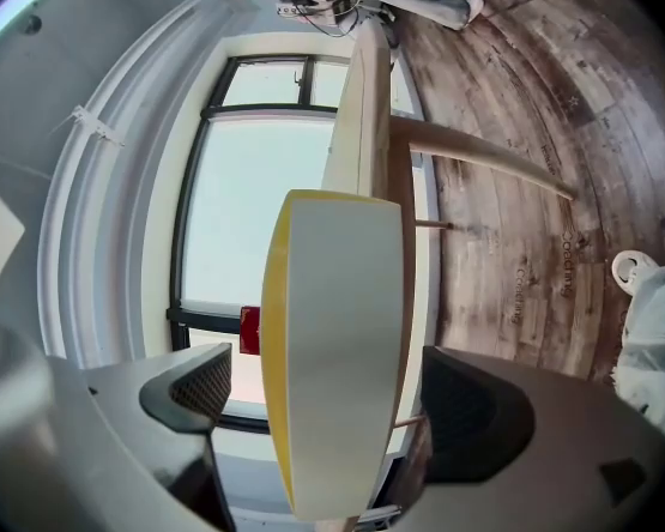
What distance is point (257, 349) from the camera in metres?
0.569

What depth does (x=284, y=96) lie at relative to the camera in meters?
1.184

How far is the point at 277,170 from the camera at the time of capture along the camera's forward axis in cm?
121.3

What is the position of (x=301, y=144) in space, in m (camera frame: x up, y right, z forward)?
(0.965, -0.236, 1.242)

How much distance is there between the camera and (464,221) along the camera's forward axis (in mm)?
815

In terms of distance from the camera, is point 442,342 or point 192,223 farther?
point 192,223

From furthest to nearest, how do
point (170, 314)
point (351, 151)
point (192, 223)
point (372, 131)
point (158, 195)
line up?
point (192, 223) > point (170, 314) > point (158, 195) > point (351, 151) > point (372, 131)

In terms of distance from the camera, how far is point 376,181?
149 millimetres

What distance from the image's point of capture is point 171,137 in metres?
0.793

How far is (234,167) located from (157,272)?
0.955 metres

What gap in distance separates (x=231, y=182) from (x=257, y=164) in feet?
0.780

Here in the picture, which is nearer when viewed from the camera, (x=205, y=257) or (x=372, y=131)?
(x=372, y=131)

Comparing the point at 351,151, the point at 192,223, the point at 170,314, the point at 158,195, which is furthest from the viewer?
the point at 192,223

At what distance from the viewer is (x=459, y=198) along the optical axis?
832mm

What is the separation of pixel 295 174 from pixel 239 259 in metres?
0.751

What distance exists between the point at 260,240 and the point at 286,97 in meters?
1.305

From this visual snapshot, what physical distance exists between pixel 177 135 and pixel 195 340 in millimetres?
1523

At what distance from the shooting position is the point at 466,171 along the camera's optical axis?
0.751 m

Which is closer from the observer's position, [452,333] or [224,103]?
[452,333]

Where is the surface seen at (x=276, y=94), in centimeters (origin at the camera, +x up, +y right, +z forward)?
(153.4, -47.8, 117.3)

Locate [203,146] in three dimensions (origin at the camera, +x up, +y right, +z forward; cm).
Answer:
(99.7, -107.2, 111.5)

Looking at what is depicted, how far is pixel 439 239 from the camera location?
3.352 feet

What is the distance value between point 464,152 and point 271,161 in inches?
52.95
